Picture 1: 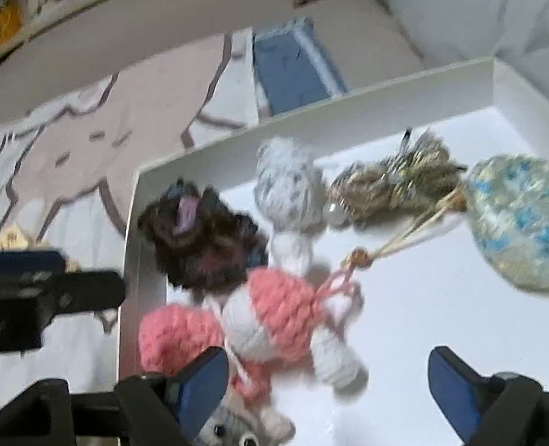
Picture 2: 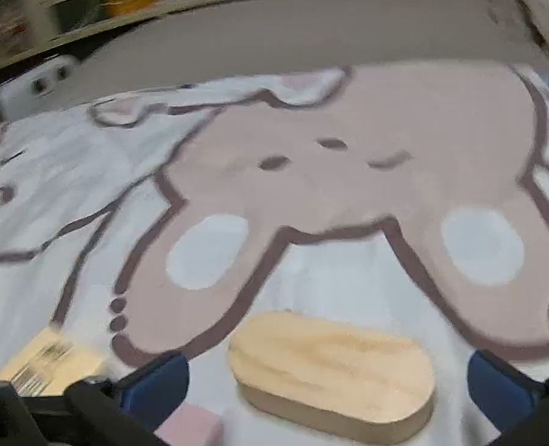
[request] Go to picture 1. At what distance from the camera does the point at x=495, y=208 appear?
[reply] Approximately 25.1 cm.
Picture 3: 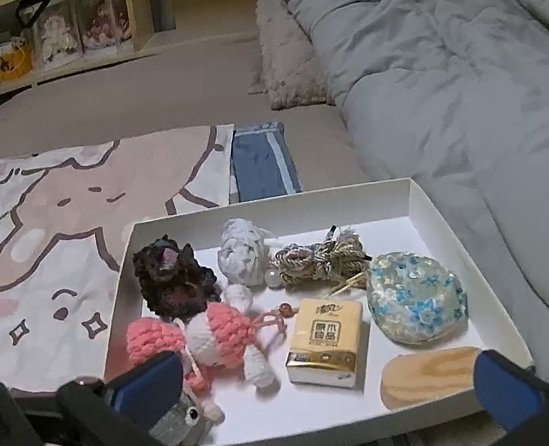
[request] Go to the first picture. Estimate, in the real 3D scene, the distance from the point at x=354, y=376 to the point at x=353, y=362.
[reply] Straight line: 0.8 cm.
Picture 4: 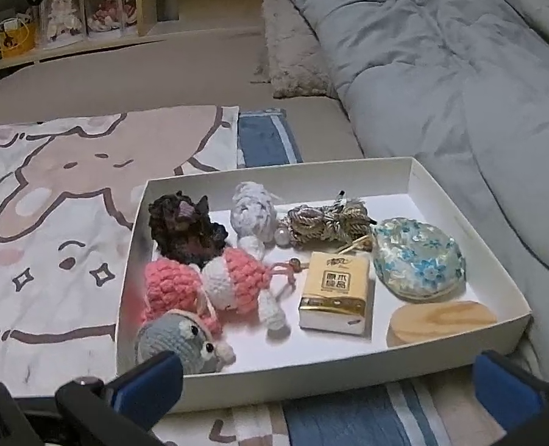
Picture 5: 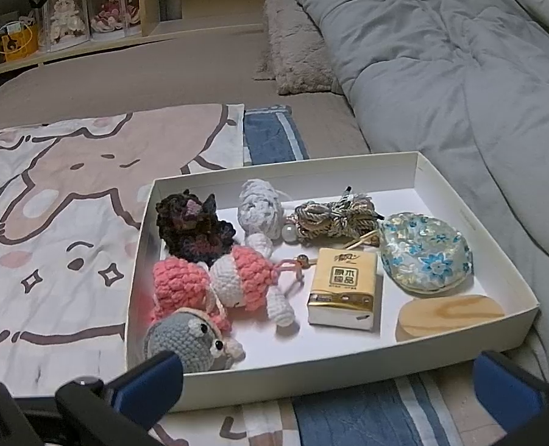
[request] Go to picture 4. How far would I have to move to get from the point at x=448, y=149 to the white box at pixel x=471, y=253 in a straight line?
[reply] ~14.5 cm
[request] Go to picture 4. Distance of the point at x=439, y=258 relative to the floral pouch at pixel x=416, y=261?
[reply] I get 2.2 cm.
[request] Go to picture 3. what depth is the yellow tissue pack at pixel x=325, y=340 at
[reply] About 34.8 cm.
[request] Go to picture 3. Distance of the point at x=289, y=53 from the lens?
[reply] It's 86.2 cm away.
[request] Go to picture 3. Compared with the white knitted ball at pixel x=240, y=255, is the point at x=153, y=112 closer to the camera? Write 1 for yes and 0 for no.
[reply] 0
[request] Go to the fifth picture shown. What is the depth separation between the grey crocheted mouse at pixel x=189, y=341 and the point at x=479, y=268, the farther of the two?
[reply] 8.5 cm.
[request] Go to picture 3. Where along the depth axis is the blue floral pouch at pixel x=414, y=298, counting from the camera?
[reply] It's about 36.7 cm away.
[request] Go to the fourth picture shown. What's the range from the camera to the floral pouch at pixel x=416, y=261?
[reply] Somewhere near 39.2 cm.
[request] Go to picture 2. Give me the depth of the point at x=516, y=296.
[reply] Somewhere near 20.6 cm.
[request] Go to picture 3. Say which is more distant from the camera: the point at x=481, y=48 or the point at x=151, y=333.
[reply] The point at x=481, y=48 sits farther back.
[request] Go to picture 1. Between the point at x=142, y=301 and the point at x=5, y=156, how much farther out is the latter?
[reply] Close to 29.4 cm.
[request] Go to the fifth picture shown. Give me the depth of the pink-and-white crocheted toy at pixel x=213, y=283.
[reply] The camera is 36.7 cm from the pink-and-white crocheted toy at pixel x=213, y=283.
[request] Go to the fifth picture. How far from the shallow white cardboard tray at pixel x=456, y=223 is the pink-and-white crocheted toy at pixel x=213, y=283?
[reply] That's roughly 25.3 cm.
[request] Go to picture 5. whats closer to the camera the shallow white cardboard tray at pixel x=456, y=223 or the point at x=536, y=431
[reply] The point at x=536, y=431 is nearer.
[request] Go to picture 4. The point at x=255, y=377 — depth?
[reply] It's about 28.9 cm away.
